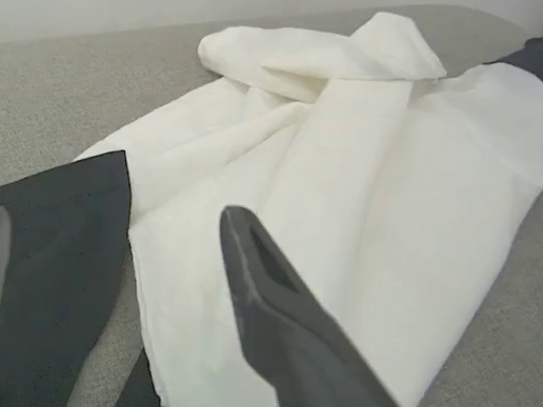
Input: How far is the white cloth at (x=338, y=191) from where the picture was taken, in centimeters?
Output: 26.5 centimeters, roughly.
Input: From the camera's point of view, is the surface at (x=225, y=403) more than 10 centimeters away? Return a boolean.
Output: True
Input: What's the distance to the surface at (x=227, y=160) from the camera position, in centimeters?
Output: Close to 28.9 centimeters.
